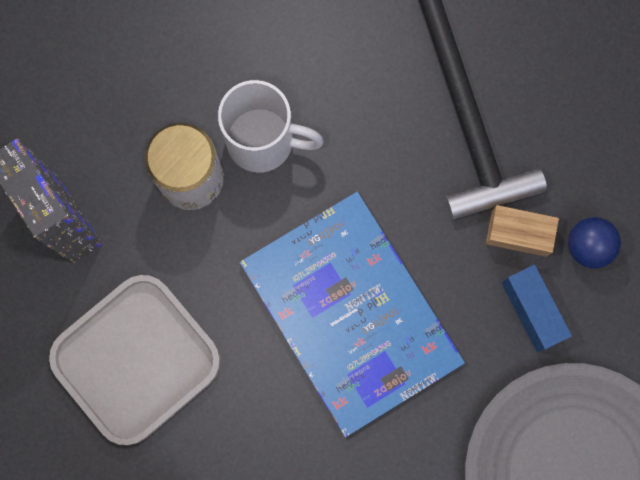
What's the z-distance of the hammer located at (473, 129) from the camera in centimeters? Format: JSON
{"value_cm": 127}
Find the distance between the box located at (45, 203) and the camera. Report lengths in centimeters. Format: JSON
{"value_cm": 110}
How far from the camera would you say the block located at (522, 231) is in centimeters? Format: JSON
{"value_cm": 124}
